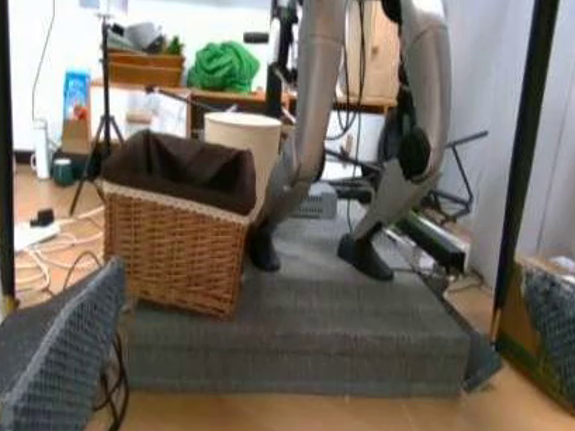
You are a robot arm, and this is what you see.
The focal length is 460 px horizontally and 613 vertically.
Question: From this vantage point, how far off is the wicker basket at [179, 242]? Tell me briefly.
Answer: Around 96 cm.

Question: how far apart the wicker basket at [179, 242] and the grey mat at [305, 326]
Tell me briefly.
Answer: Roughly 31 cm.

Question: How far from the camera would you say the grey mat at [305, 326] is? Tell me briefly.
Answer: Depth: 101 cm.

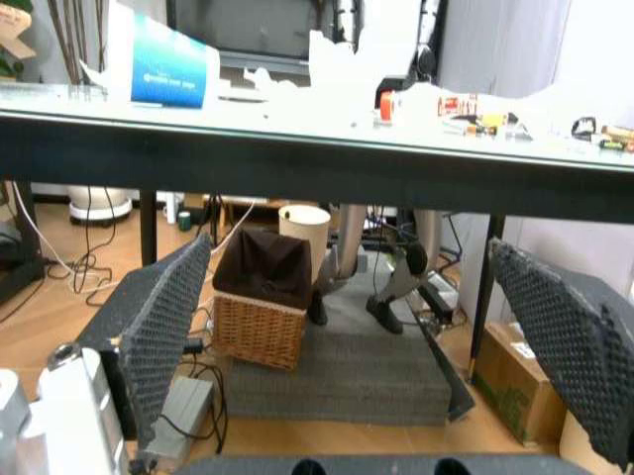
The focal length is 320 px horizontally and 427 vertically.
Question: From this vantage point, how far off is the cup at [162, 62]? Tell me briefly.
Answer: Around 37 cm.

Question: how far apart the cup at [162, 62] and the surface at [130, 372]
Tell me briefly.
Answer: Roughly 37 cm.

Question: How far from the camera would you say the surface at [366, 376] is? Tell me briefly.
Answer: Depth: 112 cm.

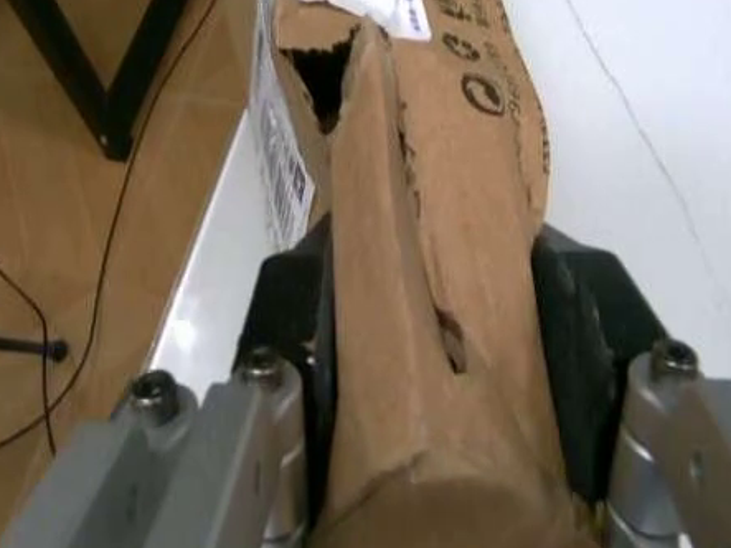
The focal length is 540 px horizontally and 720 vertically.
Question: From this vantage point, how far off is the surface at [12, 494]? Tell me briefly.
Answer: Around 99 cm.

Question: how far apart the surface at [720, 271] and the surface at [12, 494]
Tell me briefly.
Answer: Roughly 115 cm.

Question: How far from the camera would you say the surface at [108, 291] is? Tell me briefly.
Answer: Depth: 112 cm.

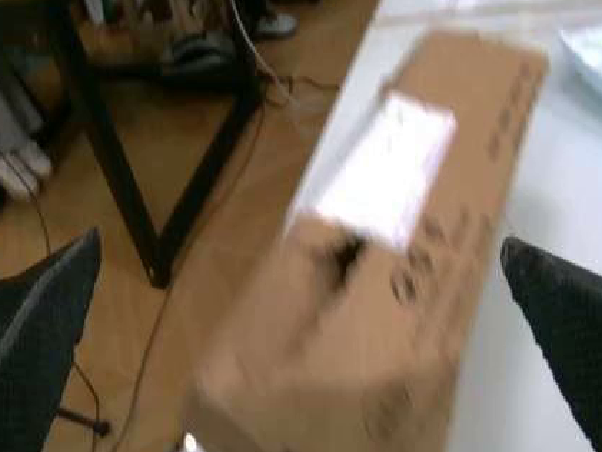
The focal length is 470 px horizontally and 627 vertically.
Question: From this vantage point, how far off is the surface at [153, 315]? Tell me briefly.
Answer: Around 133 cm.

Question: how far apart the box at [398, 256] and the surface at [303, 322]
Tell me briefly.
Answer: Roughly 4 cm.

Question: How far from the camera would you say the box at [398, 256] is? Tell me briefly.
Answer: Depth: 18 cm.

